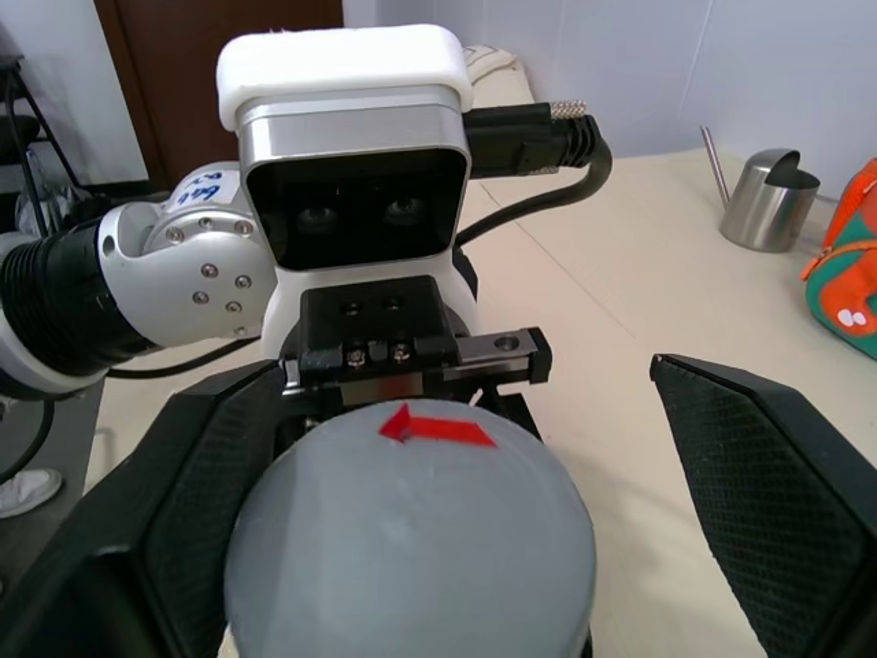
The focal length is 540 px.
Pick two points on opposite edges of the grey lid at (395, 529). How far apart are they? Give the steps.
True size ≈ 5.0 cm
Edge pixels: (233, 529), (592, 529)
Apparent size = 592 - 233 = 359 px
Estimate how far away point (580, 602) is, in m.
0.069
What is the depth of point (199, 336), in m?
0.219
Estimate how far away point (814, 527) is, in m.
0.061
